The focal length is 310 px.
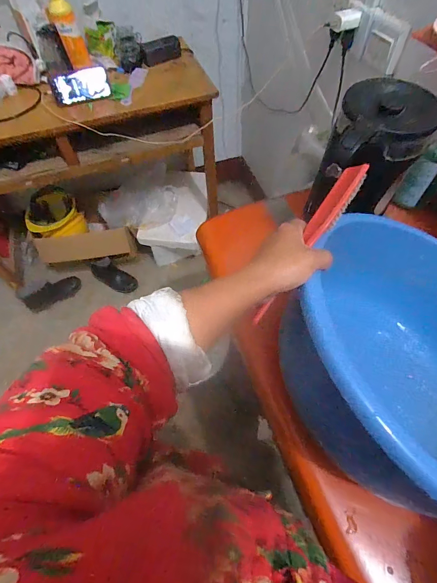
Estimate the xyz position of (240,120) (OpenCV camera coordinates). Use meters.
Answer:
(0.090, -0.716, 1.301)

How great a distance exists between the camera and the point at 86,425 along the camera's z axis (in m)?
0.179

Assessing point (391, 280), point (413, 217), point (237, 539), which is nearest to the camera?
point (237, 539)

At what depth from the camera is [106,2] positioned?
82.2cm

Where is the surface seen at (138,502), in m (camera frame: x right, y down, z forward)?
(-0.045, 0.118, 0.174)

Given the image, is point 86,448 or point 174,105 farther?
point 174,105

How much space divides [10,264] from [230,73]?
1.095 metres

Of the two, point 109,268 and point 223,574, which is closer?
point 223,574

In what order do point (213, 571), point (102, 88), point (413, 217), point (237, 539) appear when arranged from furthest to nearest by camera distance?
point (102, 88) > point (413, 217) > point (237, 539) > point (213, 571)

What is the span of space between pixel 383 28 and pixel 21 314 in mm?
1428

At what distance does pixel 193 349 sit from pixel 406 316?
403 mm

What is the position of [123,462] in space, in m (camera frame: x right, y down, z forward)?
(-0.056, 0.101, 0.185)

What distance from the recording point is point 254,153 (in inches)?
48.25

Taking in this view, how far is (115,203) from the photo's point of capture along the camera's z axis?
1229 millimetres

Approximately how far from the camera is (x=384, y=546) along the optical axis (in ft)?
1.198

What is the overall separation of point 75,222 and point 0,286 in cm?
38.3

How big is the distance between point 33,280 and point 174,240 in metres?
0.593

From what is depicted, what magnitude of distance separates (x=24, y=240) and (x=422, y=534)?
139.7 cm

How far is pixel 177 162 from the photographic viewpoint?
1.253 m

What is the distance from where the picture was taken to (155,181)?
123.5 centimetres

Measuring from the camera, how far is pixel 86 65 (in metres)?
0.775

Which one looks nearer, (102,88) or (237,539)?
(237,539)

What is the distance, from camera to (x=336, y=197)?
330 mm
